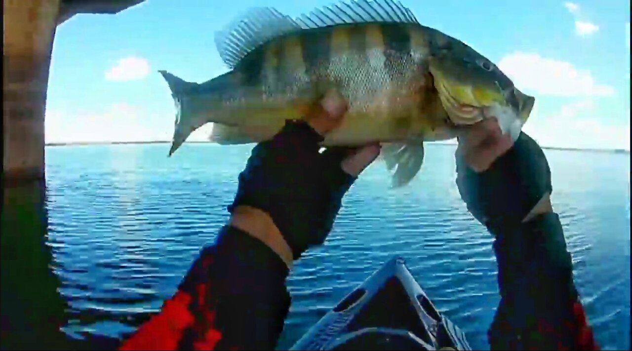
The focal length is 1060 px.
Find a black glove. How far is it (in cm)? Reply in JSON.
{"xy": [295, 184], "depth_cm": 88.1}
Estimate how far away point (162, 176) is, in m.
1.024
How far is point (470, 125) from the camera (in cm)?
83.8
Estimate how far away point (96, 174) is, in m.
1.060
